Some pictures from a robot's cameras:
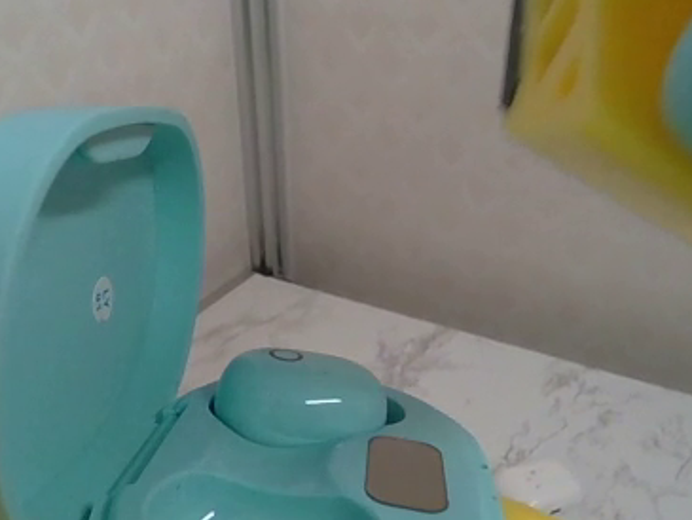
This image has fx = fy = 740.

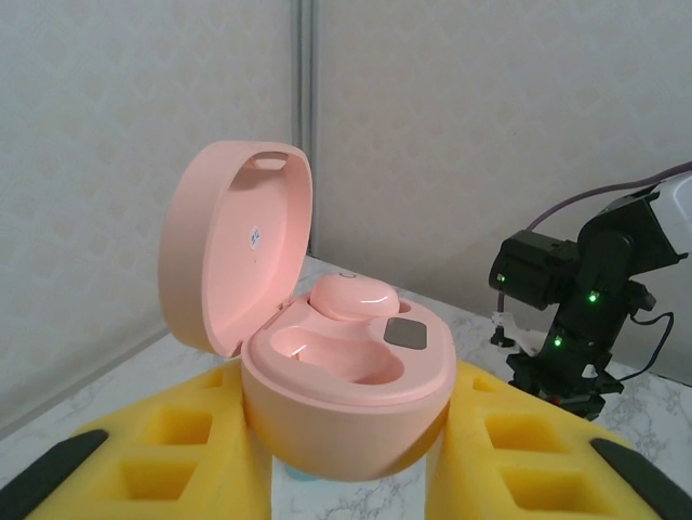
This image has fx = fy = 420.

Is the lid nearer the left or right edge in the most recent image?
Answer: Left
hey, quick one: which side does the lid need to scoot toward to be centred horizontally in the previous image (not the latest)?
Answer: Right
